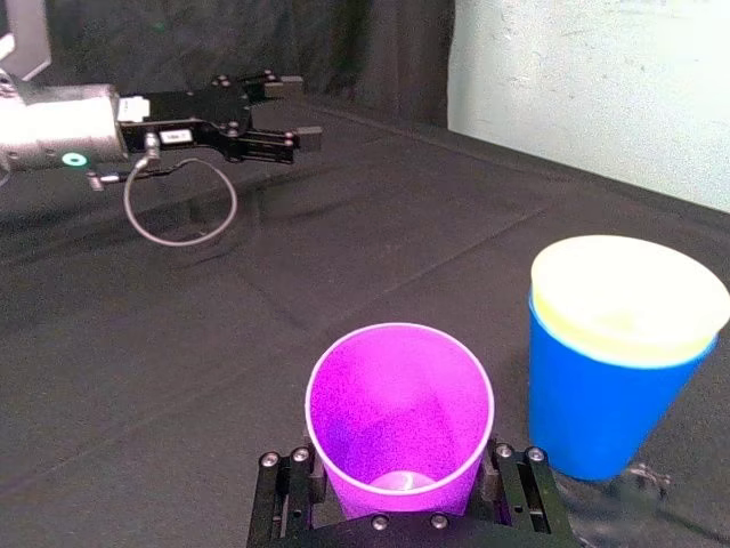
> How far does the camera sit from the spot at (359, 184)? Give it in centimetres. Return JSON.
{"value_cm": 48.0}
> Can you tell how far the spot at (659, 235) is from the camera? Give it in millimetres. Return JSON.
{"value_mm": 351}
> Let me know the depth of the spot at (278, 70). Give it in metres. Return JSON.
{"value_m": 0.781}
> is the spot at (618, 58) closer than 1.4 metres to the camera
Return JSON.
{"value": true}
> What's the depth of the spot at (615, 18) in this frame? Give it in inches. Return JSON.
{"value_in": 24.6}
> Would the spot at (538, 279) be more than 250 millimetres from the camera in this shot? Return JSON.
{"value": false}
